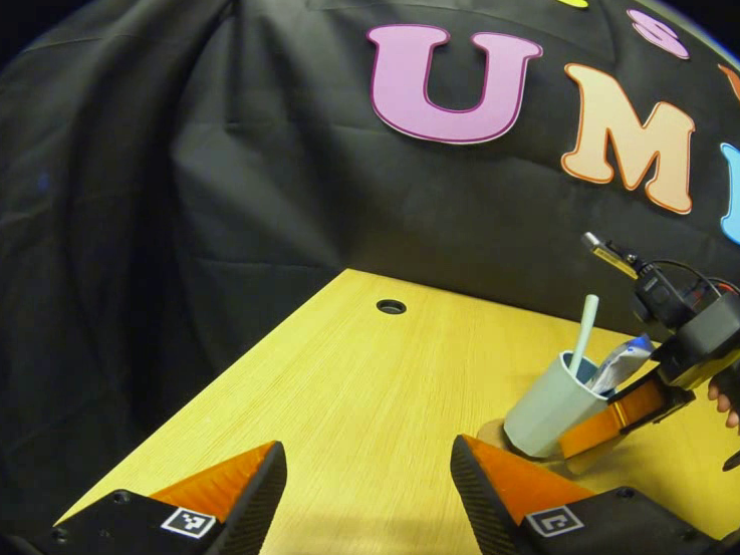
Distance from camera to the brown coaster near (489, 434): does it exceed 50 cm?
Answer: No.
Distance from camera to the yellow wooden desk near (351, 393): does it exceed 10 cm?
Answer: Yes.
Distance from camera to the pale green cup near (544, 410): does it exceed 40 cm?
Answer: No.
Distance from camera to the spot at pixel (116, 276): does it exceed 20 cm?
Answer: Yes.
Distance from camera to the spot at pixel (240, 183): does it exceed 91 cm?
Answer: No.
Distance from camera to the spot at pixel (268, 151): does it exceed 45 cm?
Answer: Yes.
